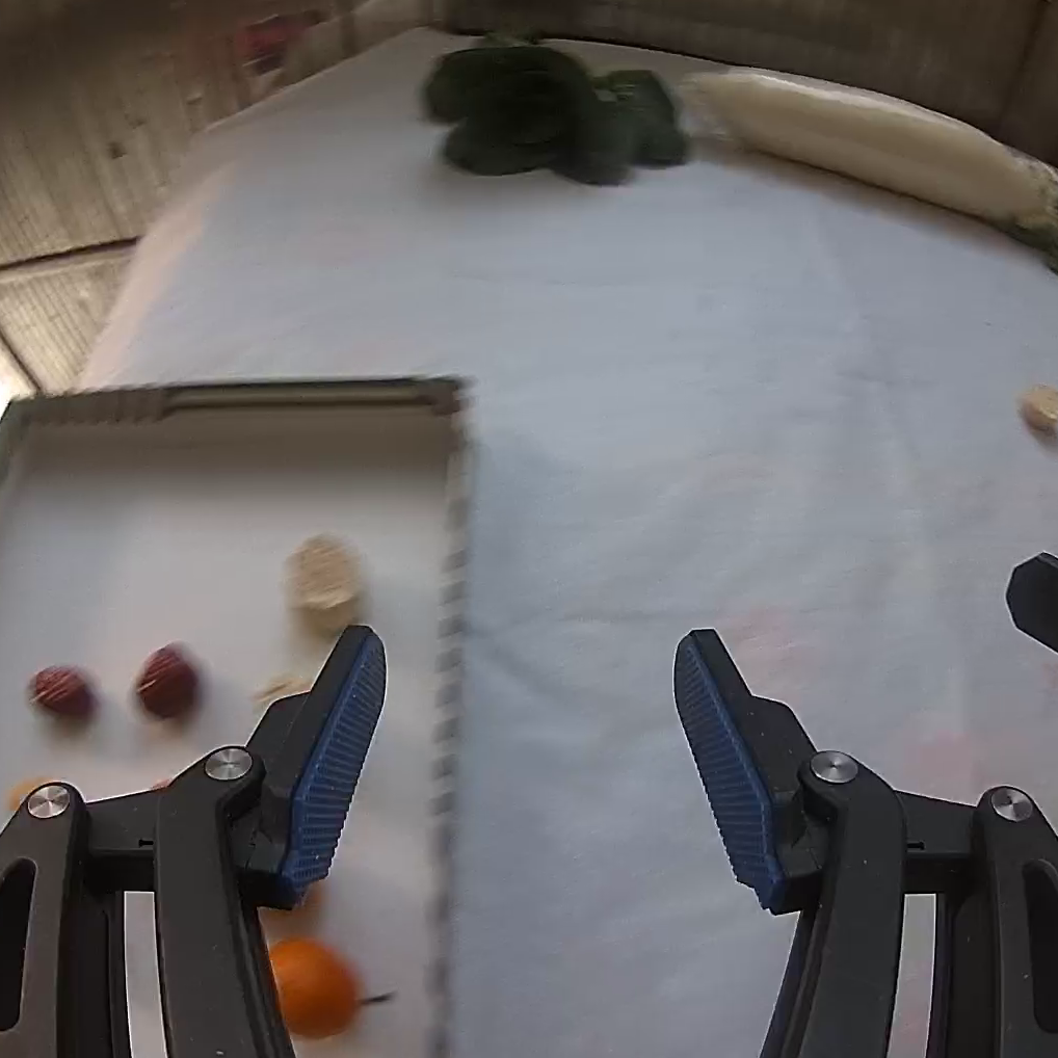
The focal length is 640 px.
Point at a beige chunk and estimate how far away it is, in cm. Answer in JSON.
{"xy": [324, 570], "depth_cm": 20.5}
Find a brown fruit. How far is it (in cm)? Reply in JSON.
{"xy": [168, 687], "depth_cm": 18.4}
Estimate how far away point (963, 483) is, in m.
0.250
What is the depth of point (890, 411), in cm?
27.1
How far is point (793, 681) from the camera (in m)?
0.205
